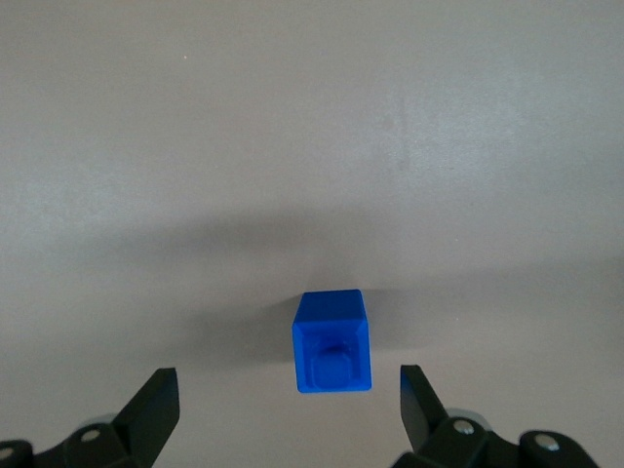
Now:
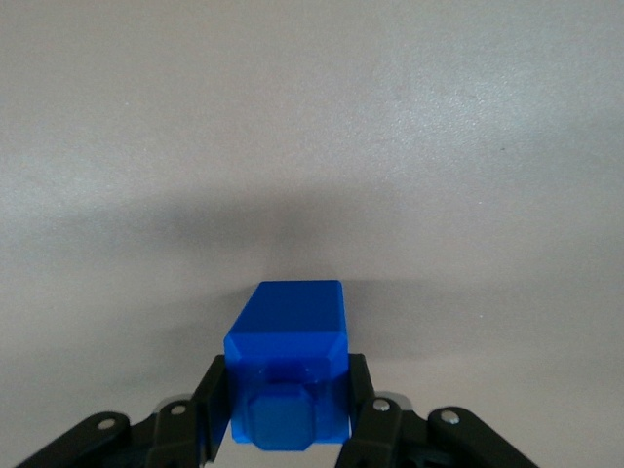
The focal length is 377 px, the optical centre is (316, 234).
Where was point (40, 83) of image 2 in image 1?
[159, 148]
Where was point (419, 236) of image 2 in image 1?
[415, 260]
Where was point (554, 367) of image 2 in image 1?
[511, 357]
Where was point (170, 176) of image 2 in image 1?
[243, 213]
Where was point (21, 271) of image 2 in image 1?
[132, 276]
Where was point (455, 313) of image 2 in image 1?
[440, 315]
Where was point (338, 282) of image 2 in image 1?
[359, 290]
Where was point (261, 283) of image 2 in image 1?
[305, 292]
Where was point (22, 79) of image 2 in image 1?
[147, 145]
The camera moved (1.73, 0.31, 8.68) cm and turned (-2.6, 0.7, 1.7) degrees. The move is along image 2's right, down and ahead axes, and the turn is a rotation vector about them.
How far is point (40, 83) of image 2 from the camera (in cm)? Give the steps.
In image 1: (159, 148)
Lens distortion: small
Without the rotation = (159, 148) rotated by (2.6, -0.7, -1.7) degrees = (149, 134)
Parallax in x = 149 - 40 = 109 px
Pixels from centre = 149 - 316 = -167 px
Depth = (focal length × move right - pixels from centre × move ahead) / parallax = (377 × 1.73 - (-167) × 8.68) / 109 = (652.21 - (-1449.56)) / 109 = 2101.77 / 109 = 19.3 cm
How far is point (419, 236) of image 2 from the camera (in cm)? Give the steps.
In image 1: (415, 260)
Lens distortion: small
Without the rotation = (415, 260) rotated by (2.6, -0.7, -1.7) degrees = (410, 240)
Parallax in x = 410 - 419 = -9 px, too small to triangulate
Estimated depth ≈ 19.9 cm
